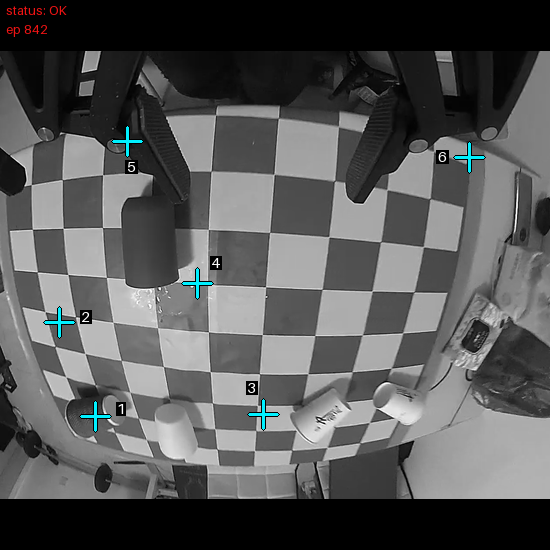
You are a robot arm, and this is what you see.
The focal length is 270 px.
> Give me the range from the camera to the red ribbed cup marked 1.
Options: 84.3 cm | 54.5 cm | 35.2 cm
35.2 cm
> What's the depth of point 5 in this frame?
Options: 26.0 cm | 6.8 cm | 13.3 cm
6.8 cm
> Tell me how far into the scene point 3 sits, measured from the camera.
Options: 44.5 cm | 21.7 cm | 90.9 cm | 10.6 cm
44.5 cm
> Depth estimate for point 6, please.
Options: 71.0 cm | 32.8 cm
32.8 cm
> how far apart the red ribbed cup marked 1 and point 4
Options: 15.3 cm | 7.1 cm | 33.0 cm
33.0 cm
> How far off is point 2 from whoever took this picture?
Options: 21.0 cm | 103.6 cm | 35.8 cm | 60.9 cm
35.8 cm
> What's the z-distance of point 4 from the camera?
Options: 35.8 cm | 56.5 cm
35.8 cm
